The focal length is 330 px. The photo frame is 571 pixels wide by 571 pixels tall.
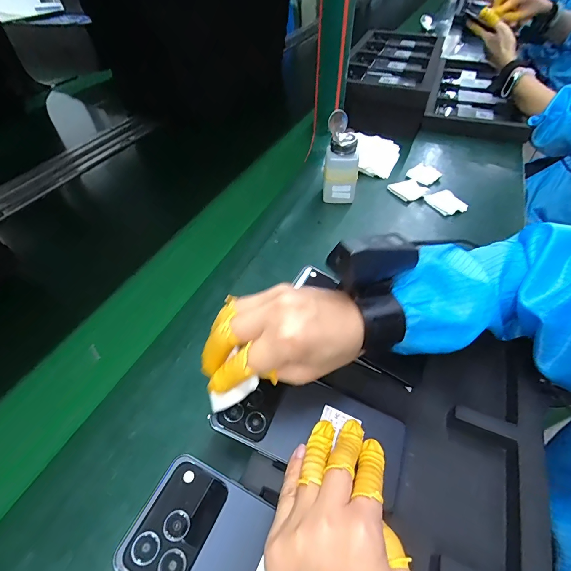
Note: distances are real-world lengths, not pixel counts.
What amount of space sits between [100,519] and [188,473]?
9.8cm

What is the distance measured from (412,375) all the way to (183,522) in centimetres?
23.6

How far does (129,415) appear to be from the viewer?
0.33 meters

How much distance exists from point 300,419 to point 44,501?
0.763 feet

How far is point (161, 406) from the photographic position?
1.096ft

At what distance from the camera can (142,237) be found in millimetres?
1300

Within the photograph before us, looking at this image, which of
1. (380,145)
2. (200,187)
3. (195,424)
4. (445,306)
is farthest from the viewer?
(200,187)

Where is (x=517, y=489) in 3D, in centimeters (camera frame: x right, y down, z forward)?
(19.1, 16.8, 27.4)

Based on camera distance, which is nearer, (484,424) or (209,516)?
(209,516)

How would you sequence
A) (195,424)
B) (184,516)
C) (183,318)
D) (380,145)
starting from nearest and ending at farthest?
(184,516) < (195,424) < (183,318) < (380,145)

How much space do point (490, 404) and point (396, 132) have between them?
574 millimetres

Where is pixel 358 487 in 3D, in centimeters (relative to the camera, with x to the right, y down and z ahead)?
(5.0, 13.8, 22.6)

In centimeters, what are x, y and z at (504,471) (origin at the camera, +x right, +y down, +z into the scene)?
(18.6, 15.8, 28.2)

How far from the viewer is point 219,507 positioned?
0.24 m

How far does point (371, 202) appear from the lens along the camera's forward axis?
57.1 centimetres

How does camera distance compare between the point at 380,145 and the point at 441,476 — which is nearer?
the point at 441,476

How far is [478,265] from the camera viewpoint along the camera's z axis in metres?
0.29

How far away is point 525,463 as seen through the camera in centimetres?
28.2

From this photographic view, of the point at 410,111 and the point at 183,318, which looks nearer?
the point at 183,318

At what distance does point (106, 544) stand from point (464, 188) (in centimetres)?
65.7

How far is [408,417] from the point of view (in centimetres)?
31.3

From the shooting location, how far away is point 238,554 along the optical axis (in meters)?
0.23

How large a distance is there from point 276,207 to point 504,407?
40.6 centimetres
